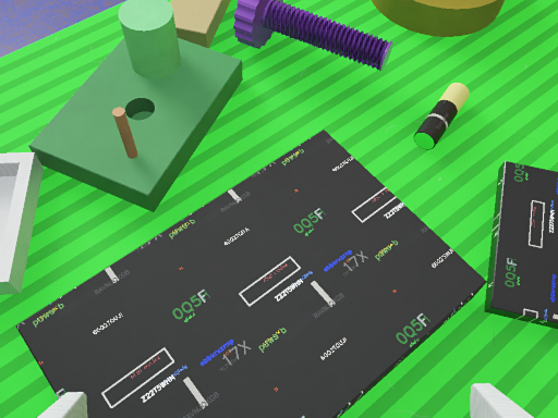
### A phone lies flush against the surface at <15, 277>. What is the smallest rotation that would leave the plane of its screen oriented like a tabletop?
90 deg

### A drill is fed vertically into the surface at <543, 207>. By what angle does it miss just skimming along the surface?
82 deg

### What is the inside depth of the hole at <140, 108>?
0.012 meters

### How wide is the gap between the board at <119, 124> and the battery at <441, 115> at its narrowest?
0.117 meters

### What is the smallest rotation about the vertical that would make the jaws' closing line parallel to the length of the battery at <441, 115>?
54 deg

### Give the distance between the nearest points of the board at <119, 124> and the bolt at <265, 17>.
0.017 meters

